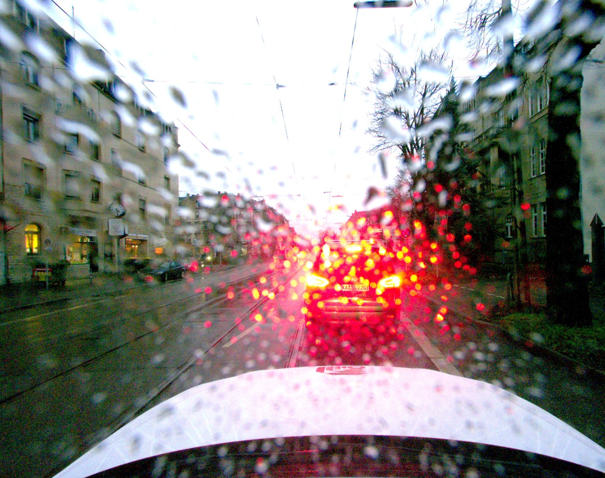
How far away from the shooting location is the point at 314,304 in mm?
5306

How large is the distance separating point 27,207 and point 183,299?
1559 centimetres

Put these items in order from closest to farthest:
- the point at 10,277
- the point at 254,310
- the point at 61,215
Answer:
1. the point at 254,310
2. the point at 10,277
3. the point at 61,215

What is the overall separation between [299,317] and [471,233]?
45.0 feet

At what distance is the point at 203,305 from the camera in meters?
9.80

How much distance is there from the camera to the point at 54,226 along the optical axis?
22.2m

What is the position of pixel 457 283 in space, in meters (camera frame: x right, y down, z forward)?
(6.92, 1.96, 12.63)

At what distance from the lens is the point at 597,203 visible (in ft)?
50.4

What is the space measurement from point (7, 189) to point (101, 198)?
19.1 ft

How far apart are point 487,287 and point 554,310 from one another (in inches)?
257

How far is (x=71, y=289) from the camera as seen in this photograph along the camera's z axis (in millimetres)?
16604

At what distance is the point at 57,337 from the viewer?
6.50 metres

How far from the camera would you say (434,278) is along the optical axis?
44.0 feet

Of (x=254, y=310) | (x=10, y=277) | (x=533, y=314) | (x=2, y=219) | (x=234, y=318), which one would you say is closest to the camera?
(x=533, y=314)

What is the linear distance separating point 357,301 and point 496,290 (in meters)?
7.81

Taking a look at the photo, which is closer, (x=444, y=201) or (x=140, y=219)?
(x=444, y=201)

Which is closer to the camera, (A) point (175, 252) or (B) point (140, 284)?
(B) point (140, 284)

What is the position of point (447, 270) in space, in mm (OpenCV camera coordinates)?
(9676, 2062, 18964)

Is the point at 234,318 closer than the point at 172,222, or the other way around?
the point at 234,318

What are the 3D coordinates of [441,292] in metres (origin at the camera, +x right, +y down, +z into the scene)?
(5.28, 2.00, 10.78)

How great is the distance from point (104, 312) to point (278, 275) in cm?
3877

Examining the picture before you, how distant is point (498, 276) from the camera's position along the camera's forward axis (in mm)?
14447

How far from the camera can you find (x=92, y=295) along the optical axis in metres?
15.2
